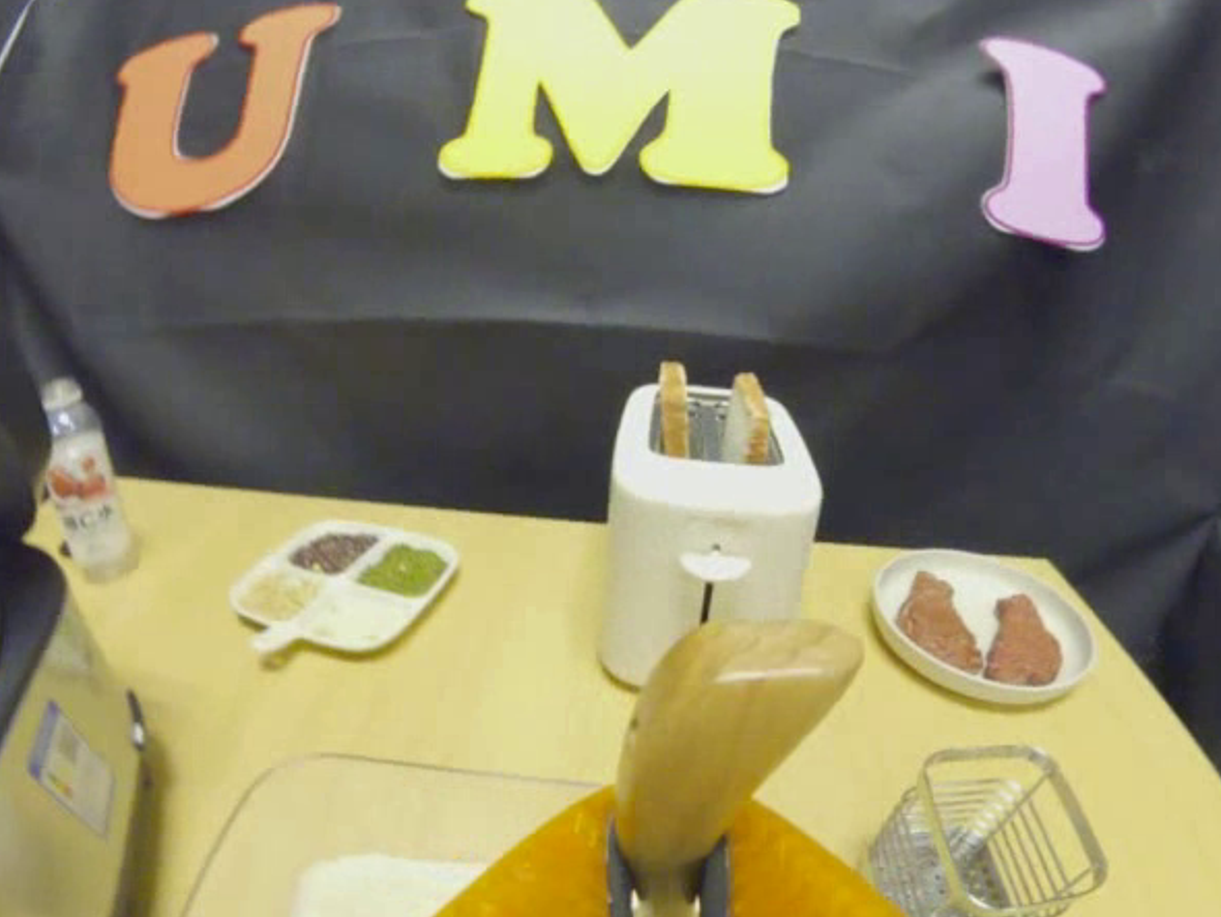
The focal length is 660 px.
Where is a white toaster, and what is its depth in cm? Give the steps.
Position in the image: (712, 522)
Edges: (608, 532), (810, 547)
Span in the image = √((810 - 608)² + (547 - 532)²) = 203 px
Real span ≈ 11.3 cm
Distance from the camera = focal length · real span / span in the image = 660 · 11.3 / 203 = 36.7 cm
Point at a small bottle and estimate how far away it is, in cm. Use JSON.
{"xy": [79, 460], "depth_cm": 37.8}
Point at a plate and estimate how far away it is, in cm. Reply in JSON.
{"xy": [979, 578], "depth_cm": 54.5}
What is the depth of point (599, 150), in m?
0.555
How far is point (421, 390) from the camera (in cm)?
64.3
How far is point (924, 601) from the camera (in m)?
0.507
